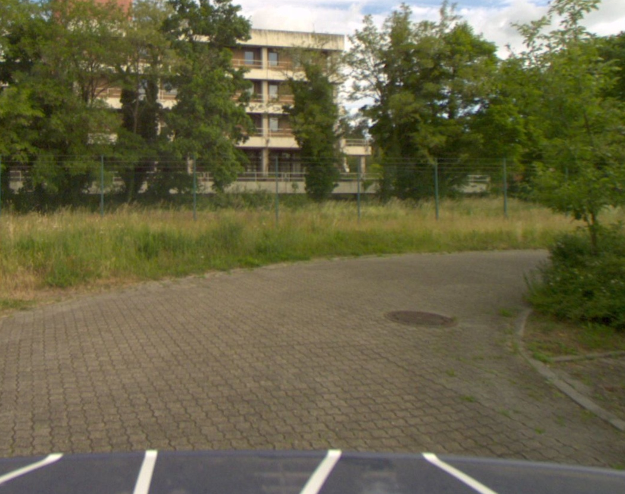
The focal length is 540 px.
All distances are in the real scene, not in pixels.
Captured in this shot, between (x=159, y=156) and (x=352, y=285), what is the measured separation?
15.9 metres

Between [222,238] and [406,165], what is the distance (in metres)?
26.4

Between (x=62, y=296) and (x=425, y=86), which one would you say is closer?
(x=62, y=296)

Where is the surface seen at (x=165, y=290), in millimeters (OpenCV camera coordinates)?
(-2369, 730, 8511)

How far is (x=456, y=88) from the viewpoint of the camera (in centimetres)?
3280

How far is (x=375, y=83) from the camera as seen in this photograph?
39.0 metres

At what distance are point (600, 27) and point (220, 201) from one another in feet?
83.0

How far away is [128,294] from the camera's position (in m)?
7.76

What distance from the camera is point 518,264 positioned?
1402 centimetres

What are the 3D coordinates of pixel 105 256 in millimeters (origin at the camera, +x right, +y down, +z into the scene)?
(-3877, 228, 9622)

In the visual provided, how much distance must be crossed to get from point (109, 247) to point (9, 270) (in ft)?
6.89

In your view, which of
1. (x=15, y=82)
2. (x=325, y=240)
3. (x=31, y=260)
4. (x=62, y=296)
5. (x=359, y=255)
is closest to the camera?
(x=62, y=296)

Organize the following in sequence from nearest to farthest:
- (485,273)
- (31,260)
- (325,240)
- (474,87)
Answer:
(31,260), (485,273), (325,240), (474,87)

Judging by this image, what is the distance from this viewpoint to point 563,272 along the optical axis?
7.82 meters

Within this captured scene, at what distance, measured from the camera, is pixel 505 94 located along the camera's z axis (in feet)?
24.3

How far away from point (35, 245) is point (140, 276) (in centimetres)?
223

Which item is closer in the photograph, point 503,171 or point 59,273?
point 59,273

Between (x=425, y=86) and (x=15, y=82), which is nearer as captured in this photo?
(x=15, y=82)

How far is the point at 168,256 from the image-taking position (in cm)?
1038

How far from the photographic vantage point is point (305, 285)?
9.78m

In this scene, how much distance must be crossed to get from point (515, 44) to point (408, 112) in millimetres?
25346

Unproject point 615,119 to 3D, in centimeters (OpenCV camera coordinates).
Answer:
(313, -145, 707)

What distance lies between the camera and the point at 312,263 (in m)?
12.1
